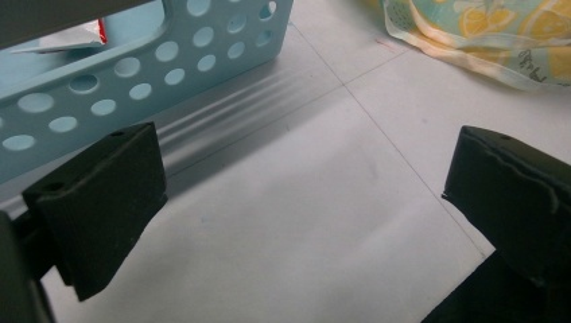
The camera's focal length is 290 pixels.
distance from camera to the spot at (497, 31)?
17.3 centimeters

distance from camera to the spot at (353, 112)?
15.3 centimeters

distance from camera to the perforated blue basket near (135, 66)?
10.5 centimeters

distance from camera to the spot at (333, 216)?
13.0 centimeters

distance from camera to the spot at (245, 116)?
14.3 centimeters

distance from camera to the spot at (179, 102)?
14.1 centimeters

